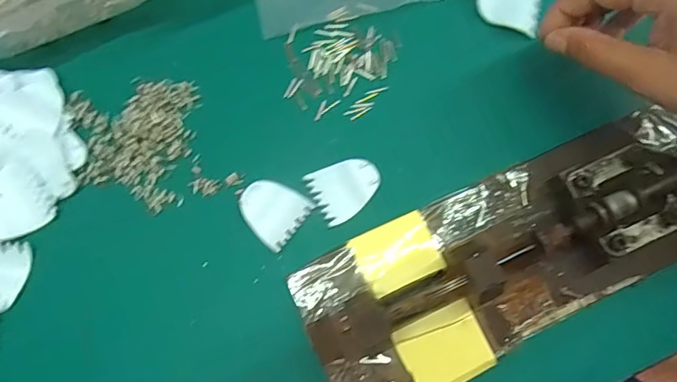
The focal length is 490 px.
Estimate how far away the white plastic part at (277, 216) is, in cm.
33.1
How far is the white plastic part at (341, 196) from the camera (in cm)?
33.2
